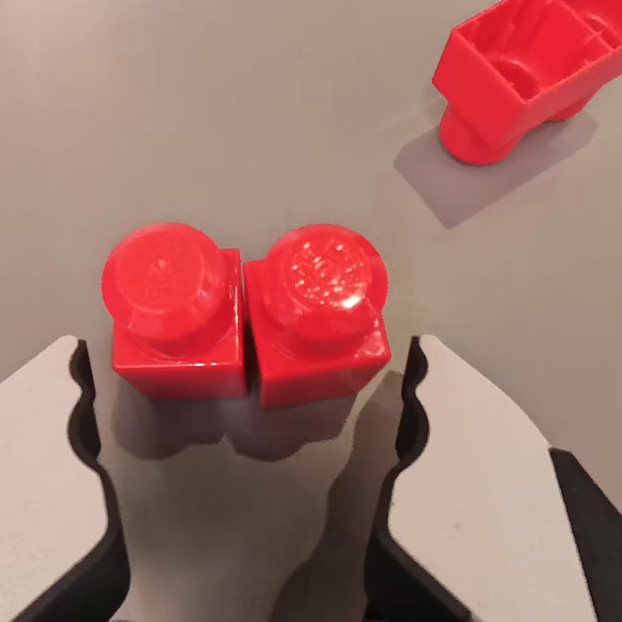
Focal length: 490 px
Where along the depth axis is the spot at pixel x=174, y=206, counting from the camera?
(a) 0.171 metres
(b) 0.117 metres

a

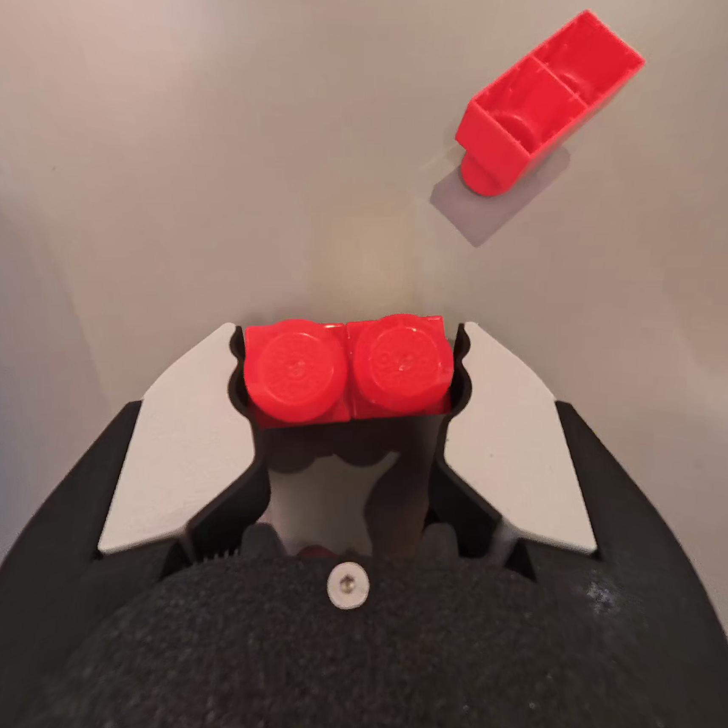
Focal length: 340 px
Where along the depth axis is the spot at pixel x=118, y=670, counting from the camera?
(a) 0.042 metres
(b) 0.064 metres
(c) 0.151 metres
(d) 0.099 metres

a

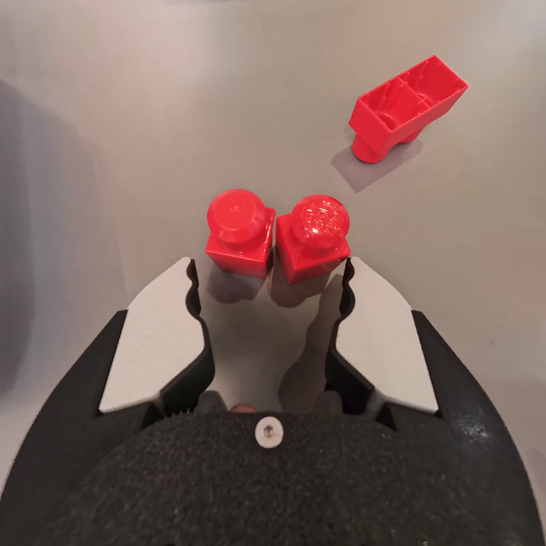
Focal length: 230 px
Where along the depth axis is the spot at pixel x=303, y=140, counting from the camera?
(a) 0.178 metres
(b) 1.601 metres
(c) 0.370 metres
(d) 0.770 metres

a

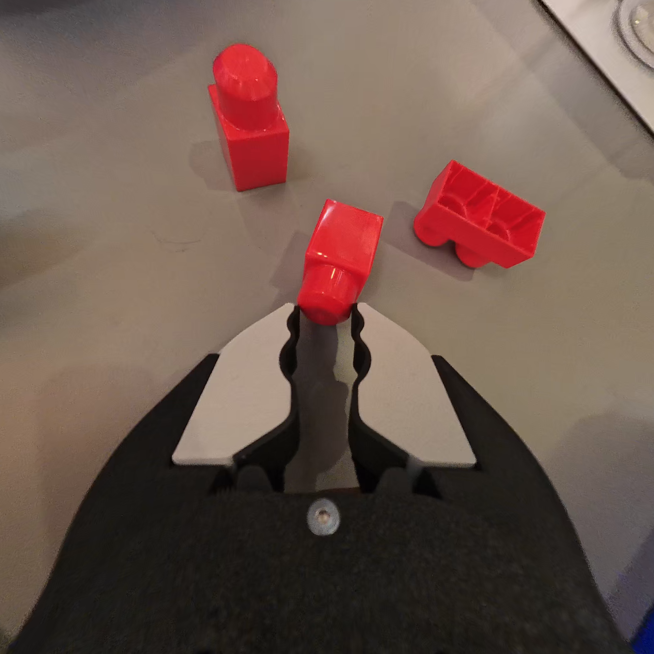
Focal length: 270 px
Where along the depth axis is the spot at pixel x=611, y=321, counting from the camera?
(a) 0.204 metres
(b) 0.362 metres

a

